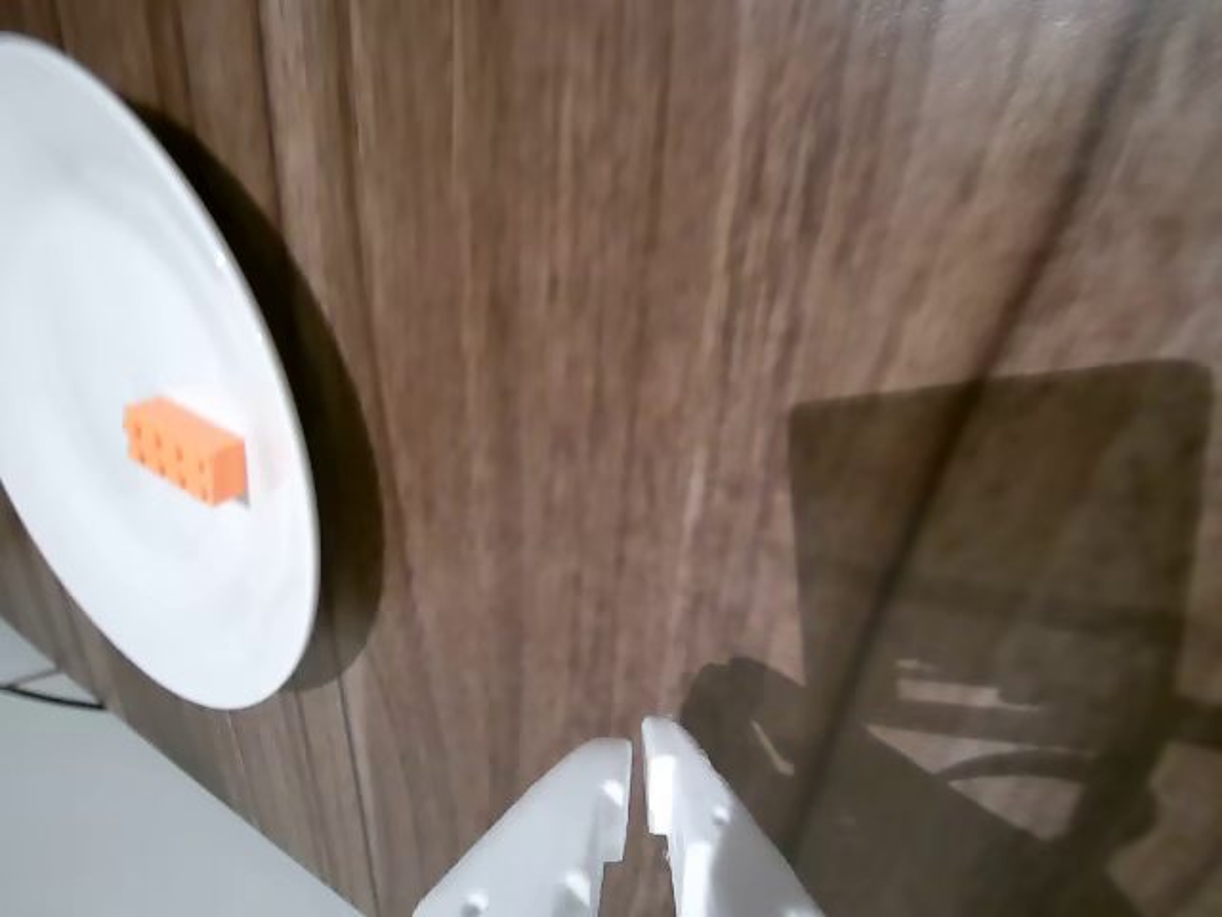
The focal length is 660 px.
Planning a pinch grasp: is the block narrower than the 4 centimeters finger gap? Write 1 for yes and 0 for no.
1
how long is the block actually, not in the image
3.8 centimeters.
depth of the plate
18.7 centimeters.
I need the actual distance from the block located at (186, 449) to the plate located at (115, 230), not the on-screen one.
6.8 centimeters.
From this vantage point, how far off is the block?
17.8 centimeters.
